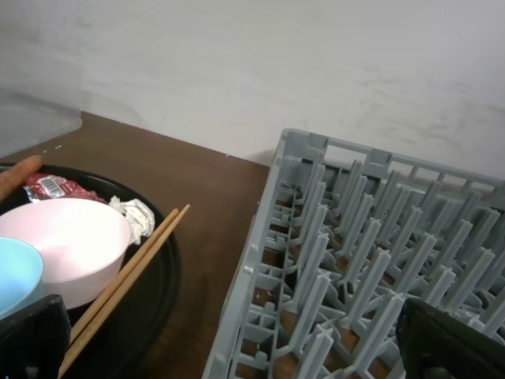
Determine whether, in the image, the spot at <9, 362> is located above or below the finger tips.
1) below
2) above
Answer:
1
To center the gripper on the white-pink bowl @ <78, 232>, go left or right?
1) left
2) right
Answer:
1
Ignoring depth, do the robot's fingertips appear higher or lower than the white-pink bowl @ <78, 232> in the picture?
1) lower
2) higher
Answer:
1
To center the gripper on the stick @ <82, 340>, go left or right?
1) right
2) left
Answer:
2
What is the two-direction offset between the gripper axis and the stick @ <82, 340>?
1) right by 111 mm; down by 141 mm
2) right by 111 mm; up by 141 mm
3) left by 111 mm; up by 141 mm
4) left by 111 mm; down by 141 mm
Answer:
4
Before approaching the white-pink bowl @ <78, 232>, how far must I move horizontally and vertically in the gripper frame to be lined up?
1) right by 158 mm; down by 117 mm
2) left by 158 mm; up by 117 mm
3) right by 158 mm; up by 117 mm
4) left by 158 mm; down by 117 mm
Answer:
4
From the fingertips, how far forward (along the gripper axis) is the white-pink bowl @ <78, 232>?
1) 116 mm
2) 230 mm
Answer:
2
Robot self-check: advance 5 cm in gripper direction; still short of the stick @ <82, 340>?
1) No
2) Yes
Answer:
2
